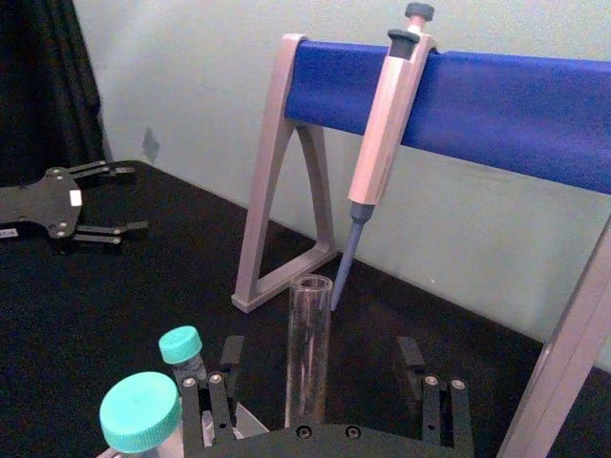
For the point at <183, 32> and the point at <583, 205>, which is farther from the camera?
The point at <183, 32>.
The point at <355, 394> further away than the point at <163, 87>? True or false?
False.
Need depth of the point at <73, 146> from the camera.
87.5 cm.
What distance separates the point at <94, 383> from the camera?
33.4 cm.
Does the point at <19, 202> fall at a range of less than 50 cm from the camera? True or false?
True.
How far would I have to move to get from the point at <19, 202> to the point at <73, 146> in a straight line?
65.2 cm.
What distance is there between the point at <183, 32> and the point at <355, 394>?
57.6 cm.
